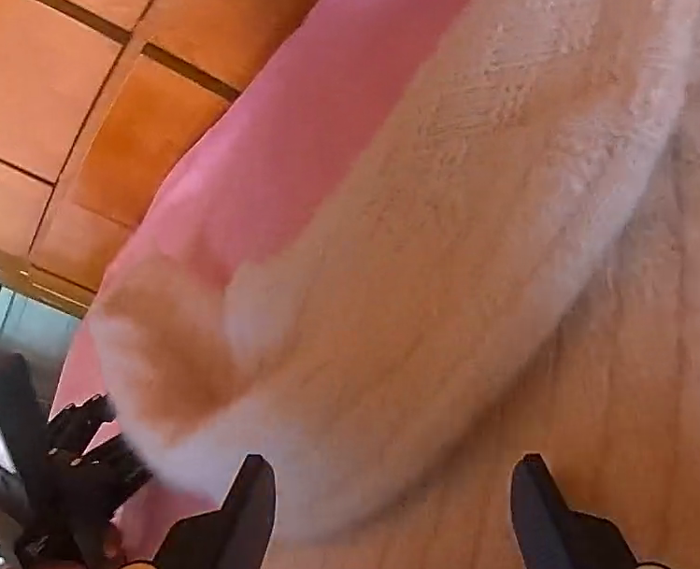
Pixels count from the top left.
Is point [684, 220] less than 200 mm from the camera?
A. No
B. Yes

B.

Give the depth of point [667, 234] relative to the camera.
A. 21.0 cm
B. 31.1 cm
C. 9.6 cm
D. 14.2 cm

D.

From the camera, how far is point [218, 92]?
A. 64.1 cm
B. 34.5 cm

A.

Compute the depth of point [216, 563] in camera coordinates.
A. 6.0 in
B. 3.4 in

B.

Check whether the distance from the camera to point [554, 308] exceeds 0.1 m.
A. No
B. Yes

B.

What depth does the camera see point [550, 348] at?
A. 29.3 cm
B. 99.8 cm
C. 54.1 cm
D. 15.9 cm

D.

